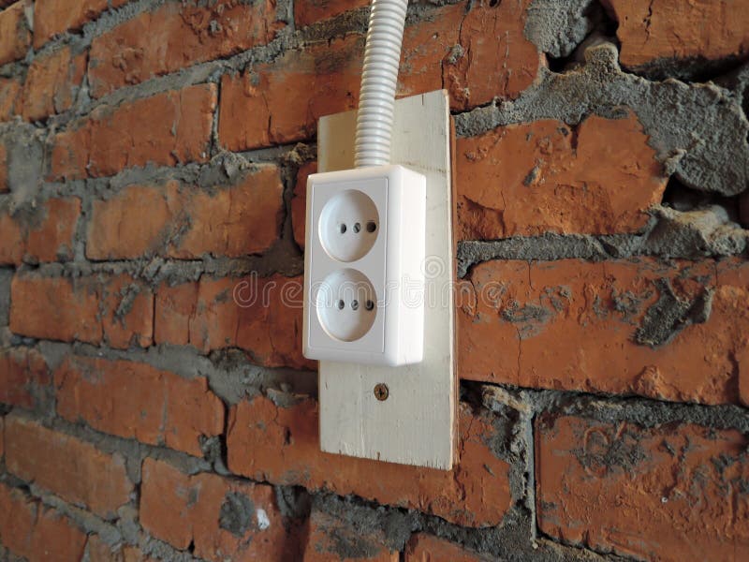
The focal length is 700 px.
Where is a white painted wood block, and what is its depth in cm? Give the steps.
Location: (421, 382)
Edge pixels: (393, 461), (413, 96)
Size in the image = sqrt((413 - 393)^2 + (461 - 96)^2) = 366 px
True size: about 20.3 cm
Depth = focal length * true size / size in the image = 700 * 20.3 / 366 = 38.8 cm
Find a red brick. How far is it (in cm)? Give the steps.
Location: (371, 478)
Edge pixels: (227, 436), (508, 492)
Size in the image = sqrt((508 - 227)^2 + (492 - 436)^2) = 287 px
True size: about 17.3 cm
Depth = focal length * true size / size in the image = 700 * 17.3 / 287 = 42.2 cm
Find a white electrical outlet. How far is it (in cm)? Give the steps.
Location: (364, 266)
Edge pixels: (362, 362), (368, 169)
Size in the image = sqrt((368 - 362)^2 + (362 - 169)^2) = 193 px
True size: about 10.4 cm
Depth = focal length * true size / size in the image = 700 * 10.4 / 193 = 37.7 cm
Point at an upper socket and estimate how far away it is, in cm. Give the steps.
Location: (348, 226)
Edge pixels: (342, 260), (356, 190)
Size in the image = sqrt((356 - 342)^2 + (260 - 190)^2) = 71 px
True size: about 3.9 cm
Depth = focal length * true size / size in the image = 700 * 3.9 / 71 = 38.5 cm
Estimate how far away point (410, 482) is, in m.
0.405
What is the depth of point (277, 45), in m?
0.470
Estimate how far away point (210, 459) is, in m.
0.490
